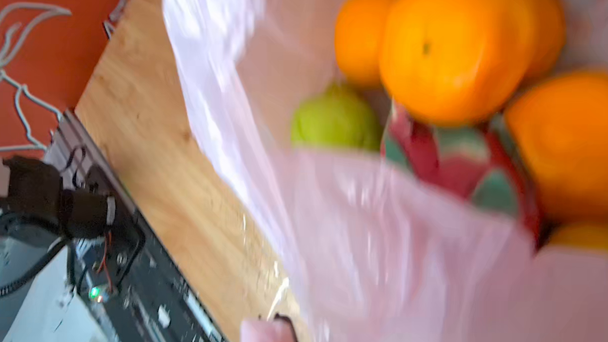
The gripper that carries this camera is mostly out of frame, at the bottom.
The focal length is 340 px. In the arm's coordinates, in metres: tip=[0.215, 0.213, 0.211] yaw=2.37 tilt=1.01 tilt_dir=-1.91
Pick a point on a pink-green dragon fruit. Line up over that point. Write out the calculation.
Pink-green dragon fruit: pixel (452, 159)
Spot straight below the gripper: (429, 319)
Error right in the picture ≈ 0.044 m
Error up in the picture ≈ 0.074 m
Picture right, in the arm's axes = (cos(yaw), sin(yaw)) = (cos(2.37), sin(2.37)) = (-0.717, 0.697)
Picture up, in the arm's axes = (-sin(yaw), cos(yaw)) = (-0.697, -0.717)
Move = error right × picture right + error up × picture up = 0.044 × (-0.717, 0.697) + 0.074 × (-0.697, -0.717) = (-0.083, -0.022) m
Goal = tip + move = (0.215, 0.213) + (-0.083, -0.022) = (0.132, 0.191) m
Distance to move = √((-0.083)² + (-0.022)²) = 0.086 m
Already lined up (within 0.02 m)? 0.086 ≥ 0.02, so no
